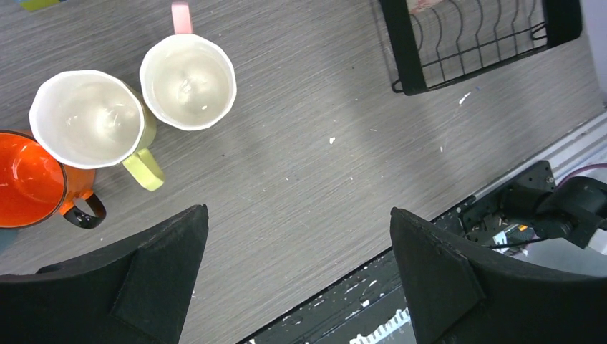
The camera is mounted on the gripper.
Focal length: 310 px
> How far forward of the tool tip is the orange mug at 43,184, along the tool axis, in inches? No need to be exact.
~5 inches
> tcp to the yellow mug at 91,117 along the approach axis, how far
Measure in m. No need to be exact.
~0.13 metres
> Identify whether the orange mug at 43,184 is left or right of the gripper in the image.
Left
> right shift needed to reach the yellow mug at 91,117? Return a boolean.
False
